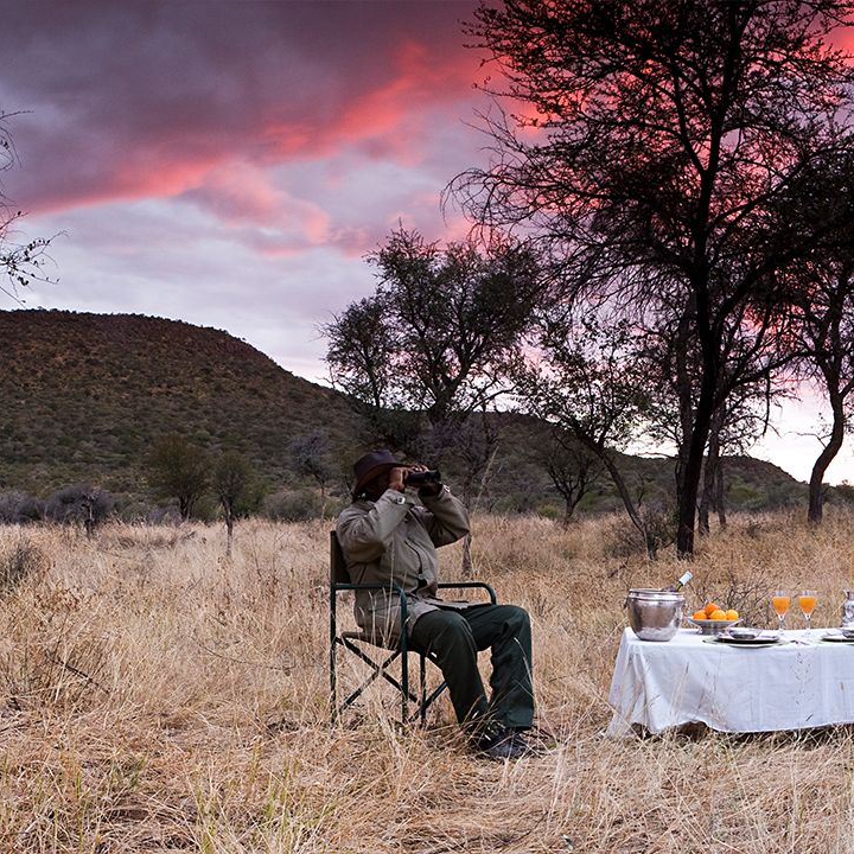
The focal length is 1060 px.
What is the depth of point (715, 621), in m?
5.23
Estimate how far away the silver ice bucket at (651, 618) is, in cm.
484.0
